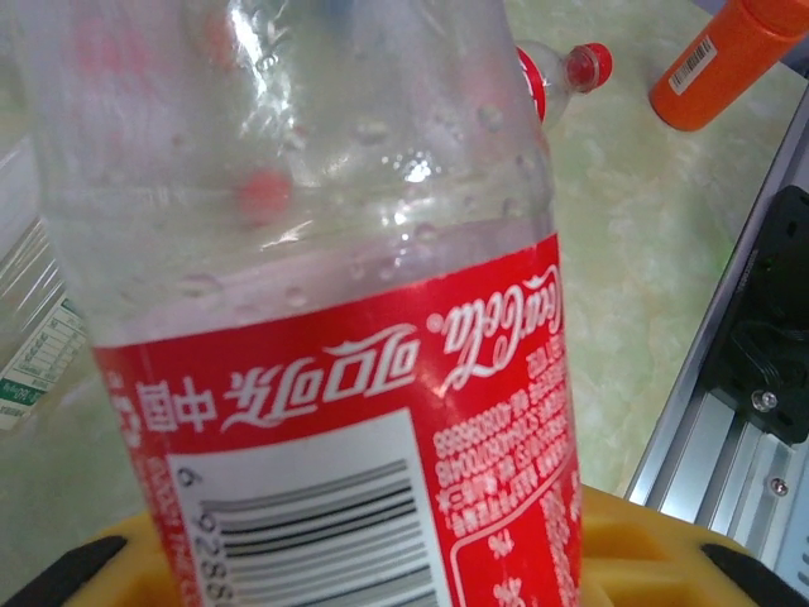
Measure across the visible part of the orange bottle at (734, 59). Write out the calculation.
Real size ≈ 5.0 cm
Edge pixels: (706, 28), (754, 81)
Apparent size = √((754 − 706)² + (81 − 28)²) = 72 px
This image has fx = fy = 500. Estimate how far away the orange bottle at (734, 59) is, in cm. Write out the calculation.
Distance = focal length × real size / apparent size = 500 × 5.0 / 72 = 34.7 cm
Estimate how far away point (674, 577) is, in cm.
5.5
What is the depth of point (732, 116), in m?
0.411
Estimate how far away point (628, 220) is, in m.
0.344
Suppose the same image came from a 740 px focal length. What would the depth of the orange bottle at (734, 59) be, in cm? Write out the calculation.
Distance = focal length × real size / apparent size = 740 × 5.0 / 72 = 51.4 cm
